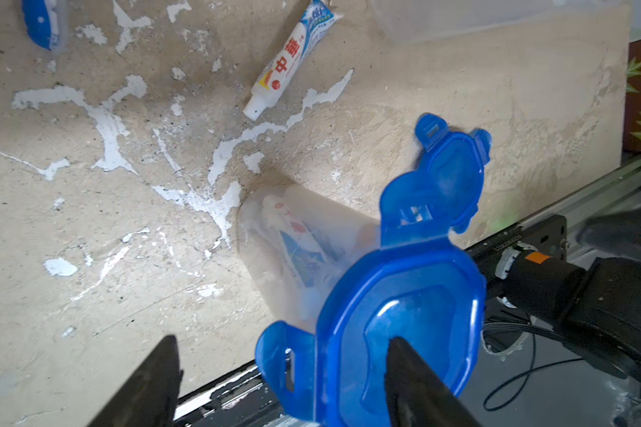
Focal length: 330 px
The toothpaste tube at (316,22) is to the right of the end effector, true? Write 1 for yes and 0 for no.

1

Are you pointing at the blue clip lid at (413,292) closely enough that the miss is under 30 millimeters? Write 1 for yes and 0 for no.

0

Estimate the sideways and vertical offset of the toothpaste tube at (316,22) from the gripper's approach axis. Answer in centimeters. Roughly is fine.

right 2 centimeters and up 7 centimeters

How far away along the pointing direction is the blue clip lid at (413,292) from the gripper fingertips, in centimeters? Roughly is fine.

about 3 centimeters

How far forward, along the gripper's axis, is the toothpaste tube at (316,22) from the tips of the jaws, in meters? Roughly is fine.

about 0.19 meters

